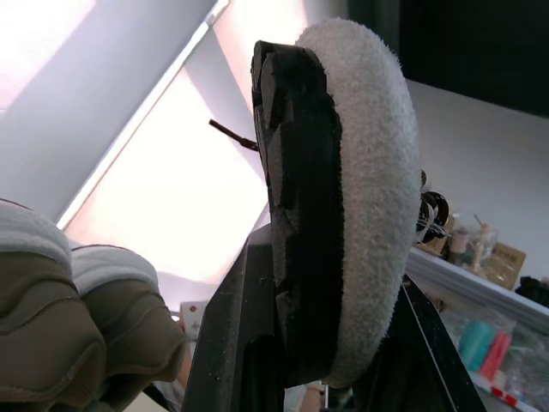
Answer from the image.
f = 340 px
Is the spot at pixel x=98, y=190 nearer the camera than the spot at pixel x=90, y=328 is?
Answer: No
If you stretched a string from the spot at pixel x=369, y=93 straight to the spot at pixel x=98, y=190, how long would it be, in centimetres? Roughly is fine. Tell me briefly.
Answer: About 118 cm, straight-line.
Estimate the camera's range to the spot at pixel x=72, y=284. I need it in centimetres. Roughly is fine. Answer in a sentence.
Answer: I'd estimate 16 cm.
